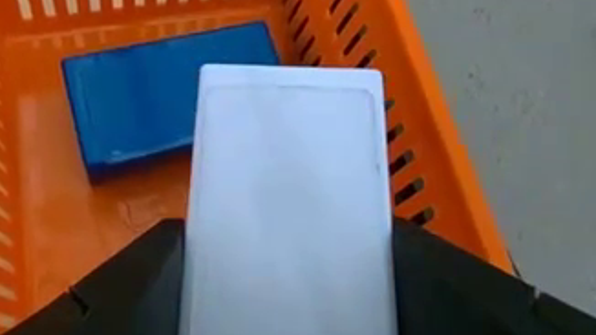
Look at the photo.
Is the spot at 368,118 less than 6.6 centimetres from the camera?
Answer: No
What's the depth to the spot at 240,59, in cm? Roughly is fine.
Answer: 17 centimetres
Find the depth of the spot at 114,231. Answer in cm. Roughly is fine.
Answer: 16 centimetres
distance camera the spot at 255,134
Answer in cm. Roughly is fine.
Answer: 10 centimetres
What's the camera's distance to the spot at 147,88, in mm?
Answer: 157 millimetres
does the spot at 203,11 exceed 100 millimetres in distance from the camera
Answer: Yes
